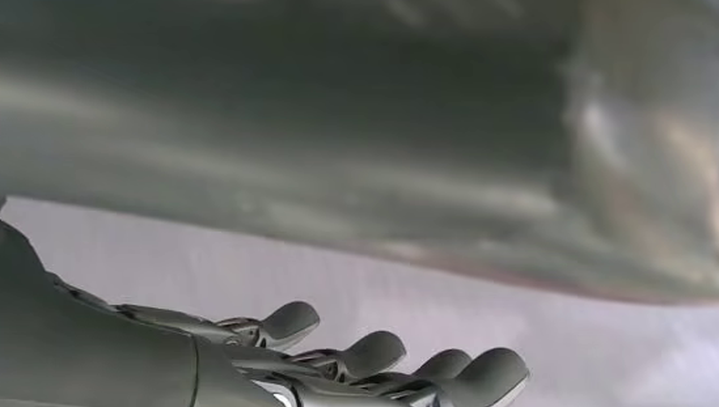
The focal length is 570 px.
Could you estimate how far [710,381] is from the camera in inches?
74.95

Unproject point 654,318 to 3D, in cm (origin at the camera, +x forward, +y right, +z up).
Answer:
(162.6, 87.3, -34.2)

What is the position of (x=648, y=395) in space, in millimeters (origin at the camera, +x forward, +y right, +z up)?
(2008, 1064, -708)

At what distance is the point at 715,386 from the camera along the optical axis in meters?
1.924

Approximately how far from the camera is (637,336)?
1.706 meters

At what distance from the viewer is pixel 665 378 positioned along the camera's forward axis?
1.899 meters

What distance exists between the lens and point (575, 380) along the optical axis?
1.943 metres

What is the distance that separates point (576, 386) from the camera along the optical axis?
77.84 inches

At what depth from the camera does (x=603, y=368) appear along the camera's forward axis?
186.9 centimetres

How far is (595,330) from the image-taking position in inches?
66.68

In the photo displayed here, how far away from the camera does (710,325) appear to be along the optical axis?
1631mm
